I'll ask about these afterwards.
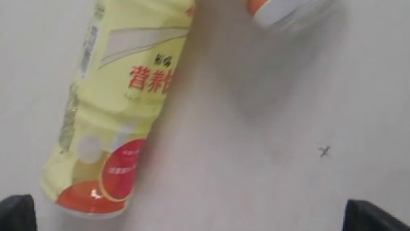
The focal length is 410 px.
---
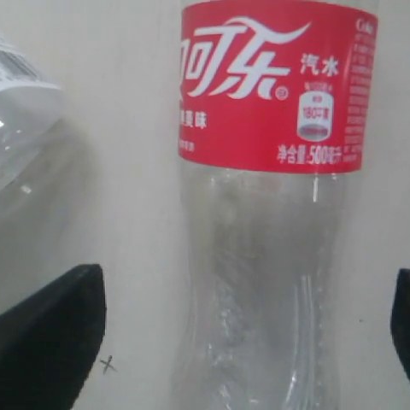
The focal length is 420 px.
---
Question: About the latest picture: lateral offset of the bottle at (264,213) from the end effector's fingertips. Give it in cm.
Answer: 0.5 cm to the right.

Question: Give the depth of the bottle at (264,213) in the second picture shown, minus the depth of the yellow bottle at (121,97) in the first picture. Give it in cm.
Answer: -6.9 cm.

